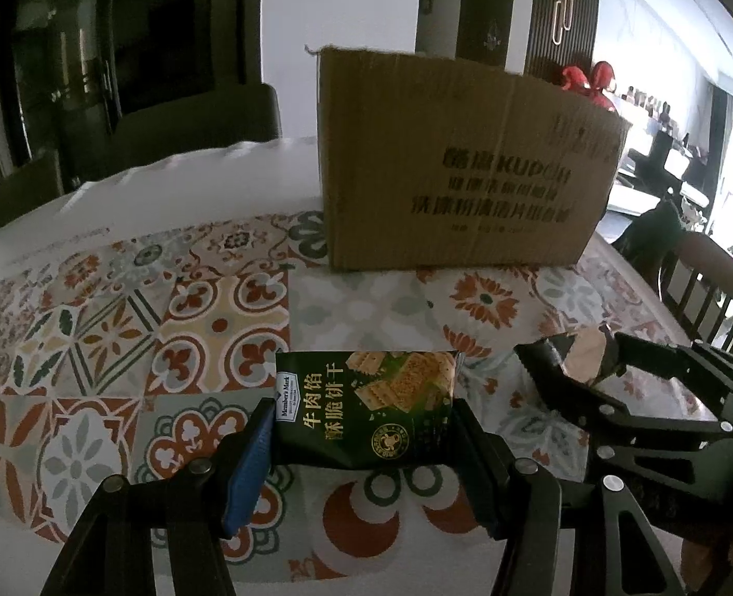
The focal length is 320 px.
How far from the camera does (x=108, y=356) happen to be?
0.523ft

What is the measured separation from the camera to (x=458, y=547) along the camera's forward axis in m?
0.101

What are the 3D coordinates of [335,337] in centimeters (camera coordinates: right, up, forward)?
(-1.8, -2.3, 18.4)

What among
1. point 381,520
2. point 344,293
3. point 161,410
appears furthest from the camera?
point 344,293

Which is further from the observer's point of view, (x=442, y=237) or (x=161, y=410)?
(x=442, y=237)

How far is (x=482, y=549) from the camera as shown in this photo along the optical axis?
10.0 cm

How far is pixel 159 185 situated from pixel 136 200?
0.142 feet

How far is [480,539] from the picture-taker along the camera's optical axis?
0.103m

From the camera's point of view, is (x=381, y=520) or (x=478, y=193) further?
(x=478, y=193)

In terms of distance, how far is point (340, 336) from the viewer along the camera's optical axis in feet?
0.606

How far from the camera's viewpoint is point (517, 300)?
21.8cm

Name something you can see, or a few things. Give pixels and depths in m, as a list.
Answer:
- dark green cracker packet (366, 404): 0.108 m
- gold packet (587, 352): 0.144 m
- table (122, 334): 0.174 m
- brown cardboard box (465, 173): 0.179 m

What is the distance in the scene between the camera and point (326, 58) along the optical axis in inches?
5.01

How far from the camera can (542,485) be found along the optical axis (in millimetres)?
59

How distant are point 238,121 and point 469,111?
51.0 centimetres

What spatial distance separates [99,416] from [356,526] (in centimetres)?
15.7

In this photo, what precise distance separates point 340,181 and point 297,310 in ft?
0.274

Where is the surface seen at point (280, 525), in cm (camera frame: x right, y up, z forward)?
(-3.6, -9.5, 10.6)
